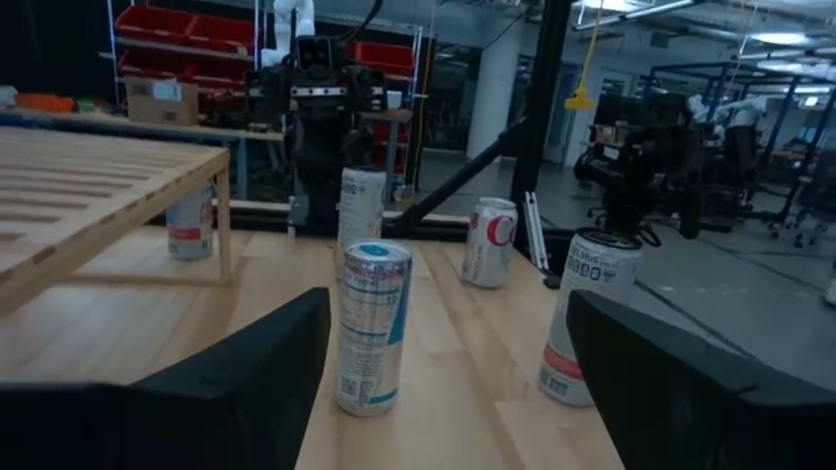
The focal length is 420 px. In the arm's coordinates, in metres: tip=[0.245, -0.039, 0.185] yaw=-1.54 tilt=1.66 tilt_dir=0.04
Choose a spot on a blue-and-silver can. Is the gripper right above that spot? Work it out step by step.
Blue-and-silver can: pixel (372, 325)
Where the gripper would land: below the picture
Error right in the picture ≈ -0.032 m
Error up in the picture ≈ 0.189 m
Picture right, in the arm's axes = (cos(yaw), sin(yaw)) = (cos(-1.54), sin(-1.54)) = (0.031, -1.000)
Picture up, in the arm's axes = (-sin(yaw), cos(yaw)) = (1.000, 0.031)
Move = error right × picture right + error up × picture up = -0.032 × (0.031, -1.000) + 0.189 × (1.000, 0.031) = (0.188, 0.038) m
Goal = tip + move = (0.245, -0.039) + (0.188, 0.038) = (0.433, -0.001) m
Distance to move = √(0.188² + 0.038²) = 0.192 m
Lined up (within 0.02 m)? 0.192 ≥ 0.02, so no
